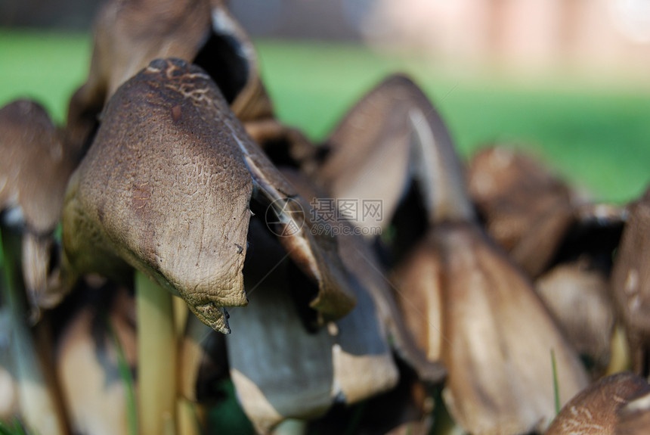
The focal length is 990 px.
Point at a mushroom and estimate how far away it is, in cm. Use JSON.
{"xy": [183, 197], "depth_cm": 14.3}
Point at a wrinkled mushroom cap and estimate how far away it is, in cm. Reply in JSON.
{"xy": [394, 153], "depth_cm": 20.2}
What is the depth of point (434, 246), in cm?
19.9
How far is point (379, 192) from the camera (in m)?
0.197
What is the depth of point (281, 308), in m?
0.165
